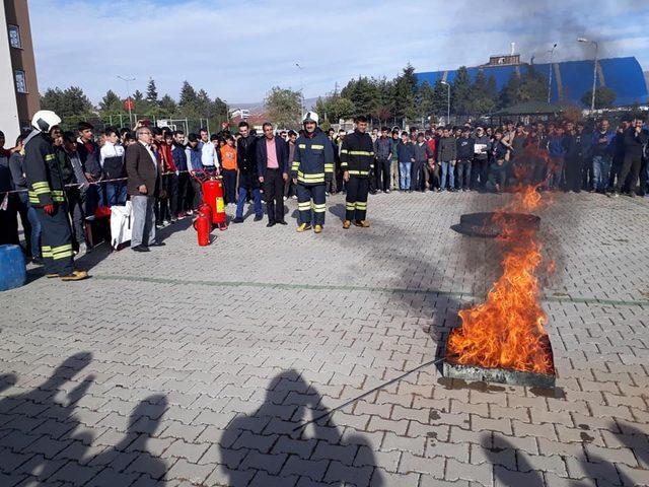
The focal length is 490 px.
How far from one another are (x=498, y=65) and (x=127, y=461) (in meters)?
4.82

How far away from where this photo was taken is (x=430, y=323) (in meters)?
5.04

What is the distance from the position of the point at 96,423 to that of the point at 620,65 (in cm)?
493

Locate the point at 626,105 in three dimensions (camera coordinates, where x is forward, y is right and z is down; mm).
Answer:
(5727, 3531, -1620)

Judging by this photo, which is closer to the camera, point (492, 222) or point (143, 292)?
point (143, 292)

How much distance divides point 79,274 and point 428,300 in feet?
16.1

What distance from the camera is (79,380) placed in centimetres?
406

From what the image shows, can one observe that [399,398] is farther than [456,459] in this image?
Yes

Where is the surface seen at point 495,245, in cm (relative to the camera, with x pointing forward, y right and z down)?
(837, 292, 3)

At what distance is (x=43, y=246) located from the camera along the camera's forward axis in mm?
6941

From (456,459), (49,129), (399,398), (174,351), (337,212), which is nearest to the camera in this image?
(456,459)

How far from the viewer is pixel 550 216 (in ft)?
35.9

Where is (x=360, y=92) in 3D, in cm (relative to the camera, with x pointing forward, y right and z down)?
(4091, 301, -1259)

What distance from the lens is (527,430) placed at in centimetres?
318

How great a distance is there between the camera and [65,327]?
5.23 m

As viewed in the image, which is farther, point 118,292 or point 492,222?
point 492,222

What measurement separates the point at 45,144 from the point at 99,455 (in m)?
4.95

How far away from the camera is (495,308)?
13.6ft

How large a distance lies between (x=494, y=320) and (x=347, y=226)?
6.23 meters

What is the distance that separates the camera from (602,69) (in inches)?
164

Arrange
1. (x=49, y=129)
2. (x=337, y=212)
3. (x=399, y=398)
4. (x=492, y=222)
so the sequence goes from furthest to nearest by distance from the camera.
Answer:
(x=337, y=212), (x=492, y=222), (x=49, y=129), (x=399, y=398)

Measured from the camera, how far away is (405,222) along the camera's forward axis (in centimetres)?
1064

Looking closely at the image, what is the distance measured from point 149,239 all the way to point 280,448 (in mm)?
6767
